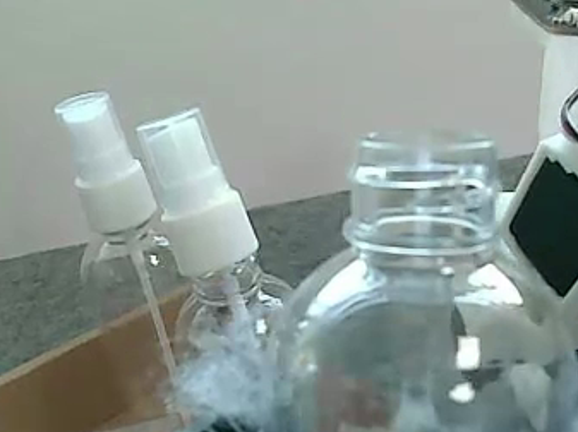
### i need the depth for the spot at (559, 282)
It's 18.3 cm away.

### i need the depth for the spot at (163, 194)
It's 20.6 cm away.

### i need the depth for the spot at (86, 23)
It's 42.7 cm away.

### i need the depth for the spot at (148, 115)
It's 44.9 cm away.

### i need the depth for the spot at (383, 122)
It's 46.4 cm away.

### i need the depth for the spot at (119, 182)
It's 24.5 cm away.

